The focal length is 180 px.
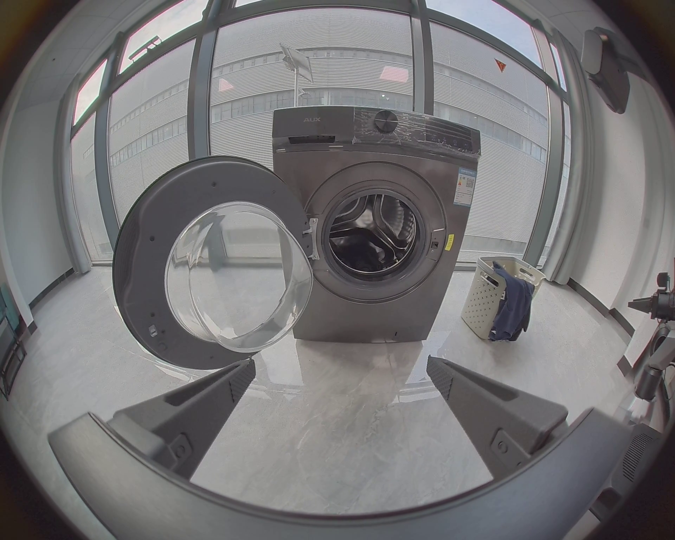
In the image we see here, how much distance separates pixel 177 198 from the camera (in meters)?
0.205

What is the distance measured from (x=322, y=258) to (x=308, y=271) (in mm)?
178

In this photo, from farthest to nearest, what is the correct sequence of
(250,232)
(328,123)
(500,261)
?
(500,261) > (328,123) > (250,232)

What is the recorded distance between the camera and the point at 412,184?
1.492 feet

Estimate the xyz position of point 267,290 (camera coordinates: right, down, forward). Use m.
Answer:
(-0.155, 0.047, 0.390)

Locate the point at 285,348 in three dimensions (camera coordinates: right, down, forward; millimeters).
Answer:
(-219, 336, 726)

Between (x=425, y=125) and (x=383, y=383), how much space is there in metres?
0.825

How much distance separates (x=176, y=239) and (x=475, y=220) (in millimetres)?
1776

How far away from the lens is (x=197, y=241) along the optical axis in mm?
251

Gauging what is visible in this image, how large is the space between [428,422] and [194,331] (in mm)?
701

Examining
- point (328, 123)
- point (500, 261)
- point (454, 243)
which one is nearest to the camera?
point (328, 123)

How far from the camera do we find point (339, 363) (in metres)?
0.675

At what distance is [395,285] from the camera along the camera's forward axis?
0.609 meters

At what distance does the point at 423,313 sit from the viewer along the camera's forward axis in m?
0.662

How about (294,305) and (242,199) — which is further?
(294,305)

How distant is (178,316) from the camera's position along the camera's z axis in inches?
9.76

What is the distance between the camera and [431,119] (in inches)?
14.18

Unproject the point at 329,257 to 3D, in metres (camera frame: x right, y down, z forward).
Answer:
(-0.024, -0.039, 0.568)

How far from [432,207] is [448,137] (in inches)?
8.01

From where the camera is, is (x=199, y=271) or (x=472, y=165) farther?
(x=472, y=165)

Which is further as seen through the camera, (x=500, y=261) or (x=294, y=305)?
(x=500, y=261)

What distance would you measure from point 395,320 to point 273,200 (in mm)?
588

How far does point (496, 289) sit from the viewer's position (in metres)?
0.638
